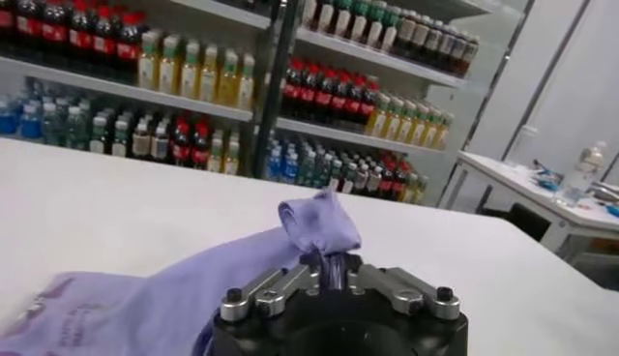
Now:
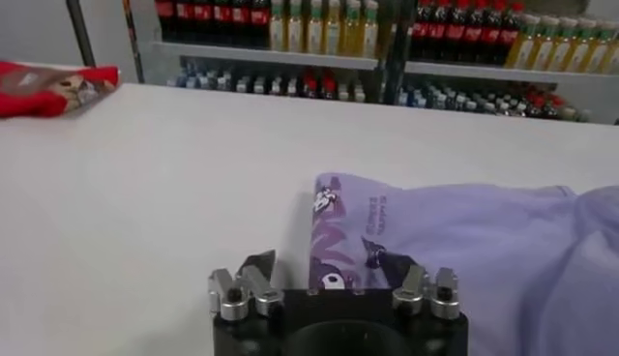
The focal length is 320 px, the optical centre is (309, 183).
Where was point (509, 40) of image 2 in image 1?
[367, 112]
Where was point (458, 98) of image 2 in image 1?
[327, 156]
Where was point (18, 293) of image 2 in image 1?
out of view
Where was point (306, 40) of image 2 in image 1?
[179, 82]
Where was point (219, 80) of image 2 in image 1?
[70, 109]
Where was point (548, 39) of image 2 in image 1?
[397, 116]
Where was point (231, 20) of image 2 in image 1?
[92, 48]
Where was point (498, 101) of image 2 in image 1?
[361, 161]
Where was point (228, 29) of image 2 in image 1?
[88, 57]
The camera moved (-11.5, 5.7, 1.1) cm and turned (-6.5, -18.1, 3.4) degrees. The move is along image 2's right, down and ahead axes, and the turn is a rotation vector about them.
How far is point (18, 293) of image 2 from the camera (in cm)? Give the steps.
In image 1: out of view, so can't triangulate
Depth by eye: about 20.9 cm
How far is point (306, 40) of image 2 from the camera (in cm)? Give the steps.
In image 1: (179, 82)
Lens distortion: small
Corrected for the turn = (179, 82) rotated by (6.5, 18.1, -3.4) degrees = (277, 55)
Shift in x = 277 - 306 = -29 px
Pixels from centre = 277 - 309 = -32 px
Depth = (focal length * move right - pixels from centre * move ahead) / shift = (320 * (-11.5) - (-32) * 1.1) / (-29) = (-3680 - (-35.2)) / (-29) = -3644.8 / (-29) = 125.7 cm
